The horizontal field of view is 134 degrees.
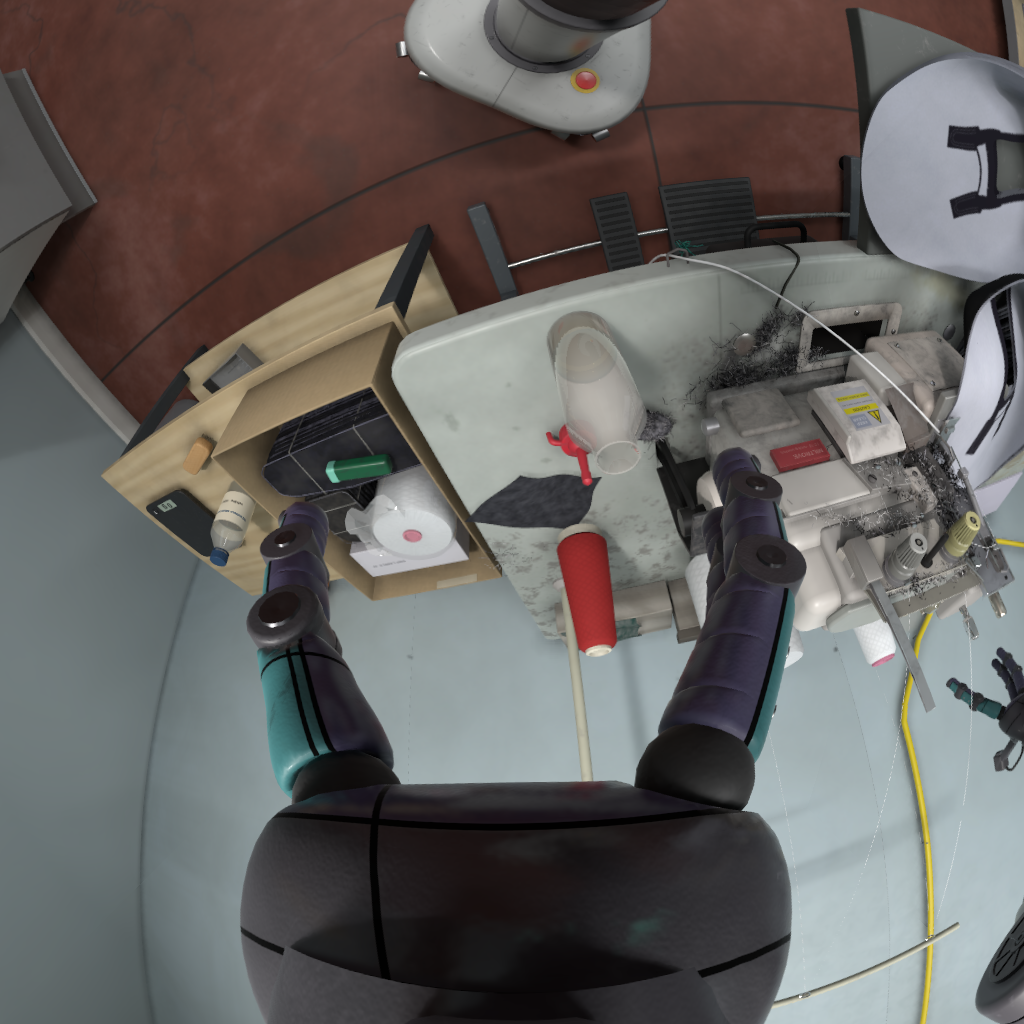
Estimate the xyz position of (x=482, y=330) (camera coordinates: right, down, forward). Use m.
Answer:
(-0.023, -0.139, 0.315)

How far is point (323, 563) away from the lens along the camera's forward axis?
0.086 meters

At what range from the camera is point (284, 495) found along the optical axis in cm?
61.5

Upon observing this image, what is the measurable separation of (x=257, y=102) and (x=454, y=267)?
661 millimetres

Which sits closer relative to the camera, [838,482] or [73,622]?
[838,482]

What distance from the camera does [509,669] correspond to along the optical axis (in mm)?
822

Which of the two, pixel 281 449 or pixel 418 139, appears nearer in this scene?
pixel 281 449

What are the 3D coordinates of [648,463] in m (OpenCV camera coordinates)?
(0.143, -0.051, 0.440)

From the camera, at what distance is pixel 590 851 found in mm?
25

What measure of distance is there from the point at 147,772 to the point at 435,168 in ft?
6.255

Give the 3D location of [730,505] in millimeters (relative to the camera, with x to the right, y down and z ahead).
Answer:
(39, -1, 72)

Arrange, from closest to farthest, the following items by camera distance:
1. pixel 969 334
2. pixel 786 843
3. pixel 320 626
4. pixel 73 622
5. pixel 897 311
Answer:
pixel 320 626, pixel 969 334, pixel 897 311, pixel 786 843, pixel 73 622

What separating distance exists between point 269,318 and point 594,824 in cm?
113.1

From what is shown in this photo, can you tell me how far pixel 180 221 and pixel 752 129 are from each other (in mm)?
1421

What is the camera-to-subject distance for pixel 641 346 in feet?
1.079

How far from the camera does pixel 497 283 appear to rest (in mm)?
941

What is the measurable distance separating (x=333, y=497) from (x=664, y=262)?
561 millimetres

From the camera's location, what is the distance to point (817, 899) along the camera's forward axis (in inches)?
14.94

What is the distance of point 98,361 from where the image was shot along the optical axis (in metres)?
0.951

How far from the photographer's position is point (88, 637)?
854mm

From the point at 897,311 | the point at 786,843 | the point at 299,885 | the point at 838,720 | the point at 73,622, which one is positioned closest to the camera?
the point at 299,885

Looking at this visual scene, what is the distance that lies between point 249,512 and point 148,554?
92.3 cm

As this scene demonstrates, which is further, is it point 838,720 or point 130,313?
point 130,313
